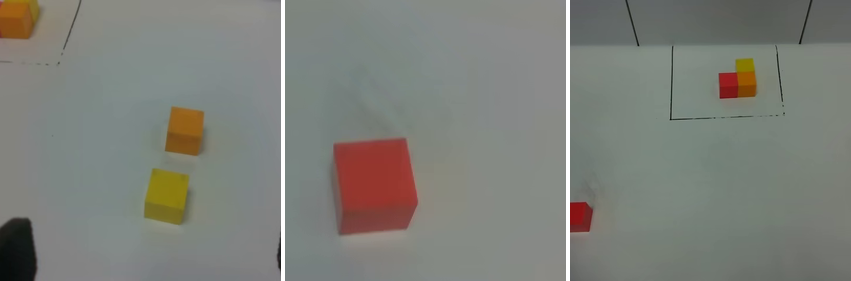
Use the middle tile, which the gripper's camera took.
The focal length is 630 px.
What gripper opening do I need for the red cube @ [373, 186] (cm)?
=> 4.0cm.
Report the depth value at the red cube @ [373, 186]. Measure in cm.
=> 32.9cm.
